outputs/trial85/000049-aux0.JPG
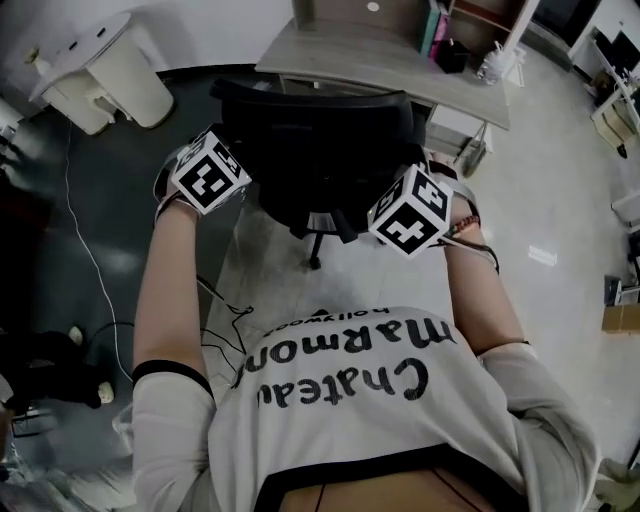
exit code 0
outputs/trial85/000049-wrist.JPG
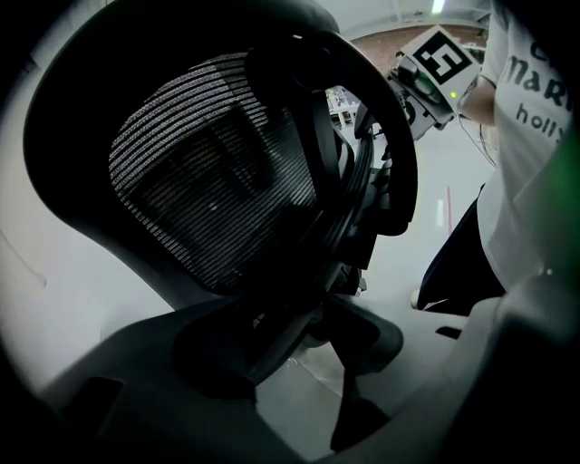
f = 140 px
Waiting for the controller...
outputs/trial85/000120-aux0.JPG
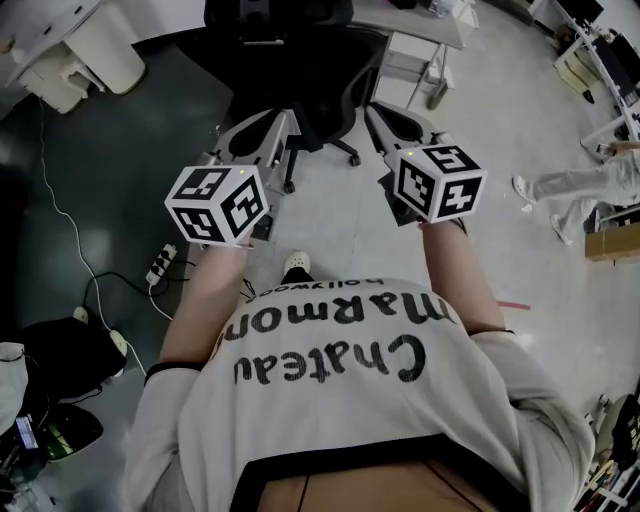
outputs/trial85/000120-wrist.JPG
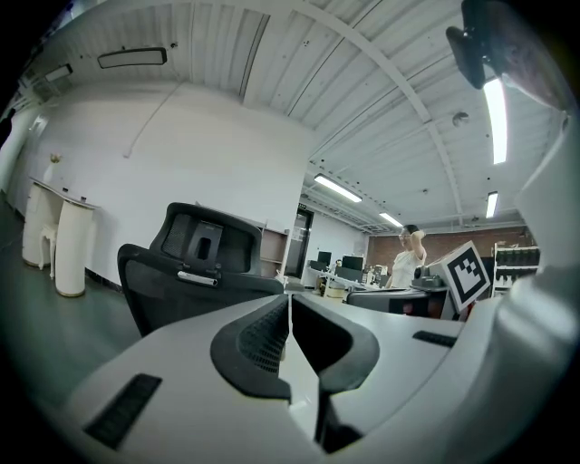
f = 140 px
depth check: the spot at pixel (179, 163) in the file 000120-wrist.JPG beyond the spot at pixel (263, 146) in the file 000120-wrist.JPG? No.
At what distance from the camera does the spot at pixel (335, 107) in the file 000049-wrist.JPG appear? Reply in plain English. It's 1.91 m away.
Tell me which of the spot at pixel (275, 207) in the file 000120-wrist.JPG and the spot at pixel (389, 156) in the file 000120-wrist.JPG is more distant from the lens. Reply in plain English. It would be the spot at pixel (389, 156) in the file 000120-wrist.JPG.
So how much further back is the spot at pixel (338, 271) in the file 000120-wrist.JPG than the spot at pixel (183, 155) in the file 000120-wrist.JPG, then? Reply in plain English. By about 2.11 m.
